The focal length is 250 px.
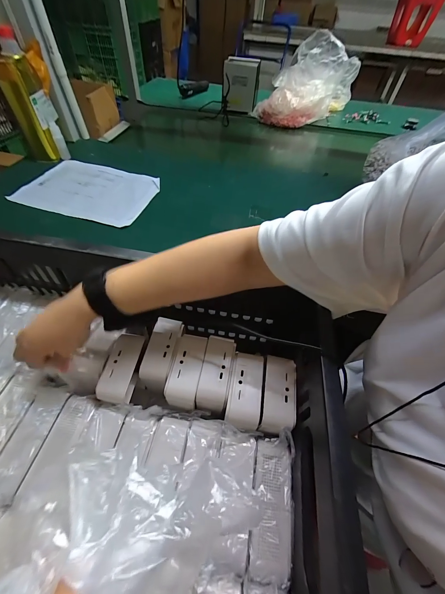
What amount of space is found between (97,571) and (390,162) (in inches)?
28.82

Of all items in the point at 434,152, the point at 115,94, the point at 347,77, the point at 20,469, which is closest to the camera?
the point at 434,152

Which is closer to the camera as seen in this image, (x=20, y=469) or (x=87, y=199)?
(x=20, y=469)

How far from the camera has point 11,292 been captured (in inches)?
17.24

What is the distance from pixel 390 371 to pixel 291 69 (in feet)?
3.409

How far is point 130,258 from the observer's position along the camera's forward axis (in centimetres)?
35.5

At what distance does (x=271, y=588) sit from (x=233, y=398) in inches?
6.85

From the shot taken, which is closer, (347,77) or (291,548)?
(291,548)

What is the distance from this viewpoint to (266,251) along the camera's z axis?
26.7cm

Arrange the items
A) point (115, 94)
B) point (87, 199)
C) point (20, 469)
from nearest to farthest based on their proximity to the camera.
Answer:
point (20, 469), point (87, 199), point (115, 94)

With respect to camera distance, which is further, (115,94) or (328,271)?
(115,94)

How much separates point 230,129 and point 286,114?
216mm

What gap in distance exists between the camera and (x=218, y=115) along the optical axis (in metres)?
0.967

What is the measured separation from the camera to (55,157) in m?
0.669

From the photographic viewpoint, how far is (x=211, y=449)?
0.316 m

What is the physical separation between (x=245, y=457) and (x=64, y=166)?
2.538 feet

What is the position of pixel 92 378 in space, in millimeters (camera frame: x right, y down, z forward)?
(-182, 115, 354)

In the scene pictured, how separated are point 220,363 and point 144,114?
1126mm

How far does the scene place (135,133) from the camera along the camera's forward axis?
793 millimetres

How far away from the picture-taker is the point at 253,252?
0.282 meters

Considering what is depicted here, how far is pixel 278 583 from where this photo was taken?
0.245m

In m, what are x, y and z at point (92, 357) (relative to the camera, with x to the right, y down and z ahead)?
(-0.181, 0.084, 0.351)

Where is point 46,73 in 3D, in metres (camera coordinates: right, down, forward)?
(-0.413, -0.523, 0.589)
